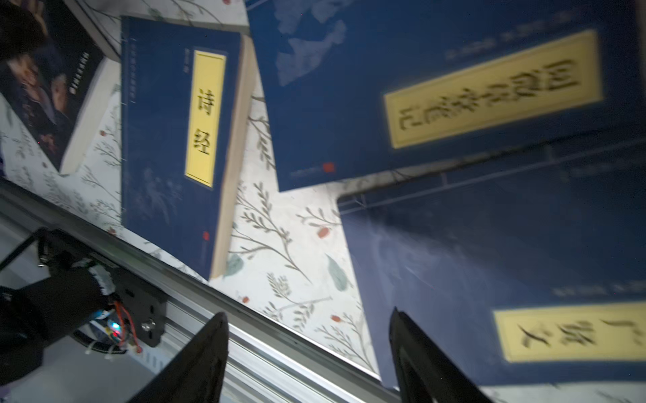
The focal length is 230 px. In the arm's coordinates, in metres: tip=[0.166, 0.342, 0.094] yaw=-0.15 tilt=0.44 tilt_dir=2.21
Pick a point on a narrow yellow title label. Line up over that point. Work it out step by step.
Narrow yellow title label: at (209, 63)
Going straight down, the gripper lands at: (347, 257)
Offset right in the picture ≈ -0.101 m
Offset up in the picture ≈ 0.128 m
Picture right, in the arm's axes = (cos(yaw), sin(yaw)) = (cos(-0.15), sin(-0.15)) = (0.989, -0.149)
Picture up, in the arm's axes = (-sin(yaw), cos(yaw)) = (0.149, 0.989)
Move = offset right × picture right + offset up × picture up = -0.101 × (0.989, -0.149) + 0.128 × (0.149, 0.989) = (-0.081, 0.142) m
New position = tip + move = (0.166, 0.342) + (-0.081, 0.142) = (0.085, 0.484) m
Length of the move = √((-0.081)² + 0.142²) = 0.163 m
Lined up before the move (within 0.02 m)? 0.163 ≥ 0.02, so no
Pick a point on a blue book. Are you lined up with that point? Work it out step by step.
Blue book: at (187, 68)
Going straight down, the gripper lands at: (347, 257)
Offset right in the picture ≈ -0.125 m
Offset up in the picture ≈ 0.129 m
Picture right, in the arm's axes = (cos(yaw), sin(yaw)) = (cos(-0.15), sin(-0.15)) = (0.989, -0.149)
Picture up, in the arm's axes = (-sin(yaw), cos(yaw)) = (0.149, 0.989)
Move = offset right × picture right + offset up × picture up = -0.125 × (0.989, -0.149) + 0.129 × (0.149, 0.989) = (-0.104, 0.146) m
New position = tip + move = (0.166, 0.342) + (-0.104, 0.146) = (0.062, 0.488) m
Length of the move = √((-0.104)² + 0.146²) = 0.179 m
Lined up (within 0.02 m)? 0.179 ≥ 0.02, so no
